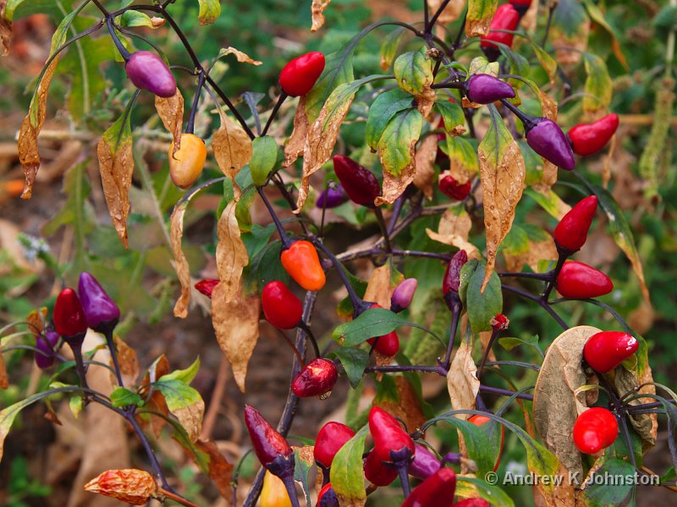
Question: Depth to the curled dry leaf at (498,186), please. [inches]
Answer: 13.4 in.

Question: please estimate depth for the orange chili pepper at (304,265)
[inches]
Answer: 14.8 in.

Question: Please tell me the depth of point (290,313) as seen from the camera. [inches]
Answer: 14.8 in.

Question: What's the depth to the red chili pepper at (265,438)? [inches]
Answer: 13.8 in.

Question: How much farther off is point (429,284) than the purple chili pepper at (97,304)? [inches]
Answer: 3.6 in.

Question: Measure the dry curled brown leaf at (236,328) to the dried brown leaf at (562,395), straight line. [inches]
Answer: 4.5 in.

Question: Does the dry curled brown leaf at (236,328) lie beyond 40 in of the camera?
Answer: No.

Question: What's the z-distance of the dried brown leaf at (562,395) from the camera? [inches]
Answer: 14.1 in.

